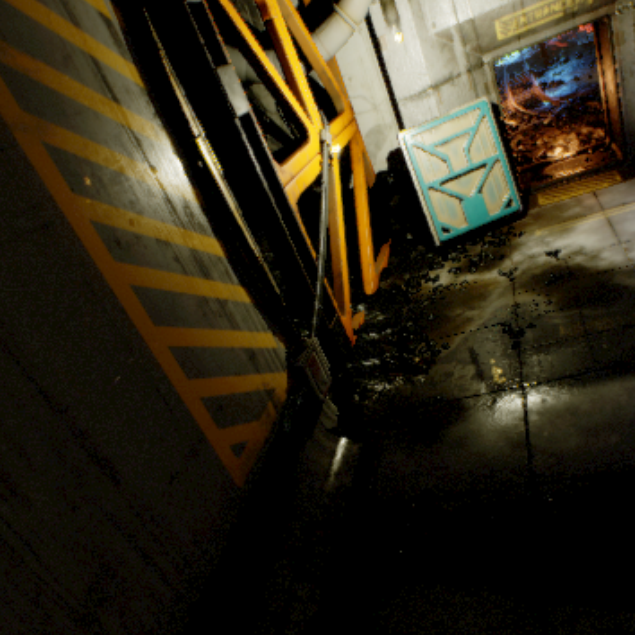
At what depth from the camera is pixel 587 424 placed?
16.2 feet

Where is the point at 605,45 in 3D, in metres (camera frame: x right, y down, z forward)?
(5.16, -4.75, 10.48)

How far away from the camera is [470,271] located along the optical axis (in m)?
9.03

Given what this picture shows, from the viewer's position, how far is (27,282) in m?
3.35

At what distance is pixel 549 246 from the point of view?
8.71 metres

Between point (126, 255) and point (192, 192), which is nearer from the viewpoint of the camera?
point (126, 255)

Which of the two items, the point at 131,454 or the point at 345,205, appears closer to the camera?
the point at 131,454

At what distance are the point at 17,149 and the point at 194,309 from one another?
5.23 feet

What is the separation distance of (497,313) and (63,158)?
5.43 meters

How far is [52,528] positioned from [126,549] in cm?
52

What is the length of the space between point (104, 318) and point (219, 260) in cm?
160

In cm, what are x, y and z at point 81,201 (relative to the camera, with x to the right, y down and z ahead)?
(-146, -69, 391)

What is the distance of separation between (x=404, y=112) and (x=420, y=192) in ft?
4.57

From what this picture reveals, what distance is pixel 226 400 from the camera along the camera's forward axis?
4.73 m

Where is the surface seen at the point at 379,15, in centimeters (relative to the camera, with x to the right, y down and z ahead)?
(105, -469, 977)

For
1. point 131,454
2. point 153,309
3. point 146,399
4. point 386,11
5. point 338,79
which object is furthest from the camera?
point 338,79

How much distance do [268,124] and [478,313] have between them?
234 inches

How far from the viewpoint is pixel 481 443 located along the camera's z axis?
17.4 feet

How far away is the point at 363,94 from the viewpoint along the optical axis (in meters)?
10.8

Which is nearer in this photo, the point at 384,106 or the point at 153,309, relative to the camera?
the point at 153,309

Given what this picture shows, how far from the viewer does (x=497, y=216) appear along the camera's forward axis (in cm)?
1004

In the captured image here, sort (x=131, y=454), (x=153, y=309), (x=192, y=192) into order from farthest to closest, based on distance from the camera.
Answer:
(x=192, y=192)
(x=153, y=309)
(x=131, y=454)

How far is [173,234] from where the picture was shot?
186 inches
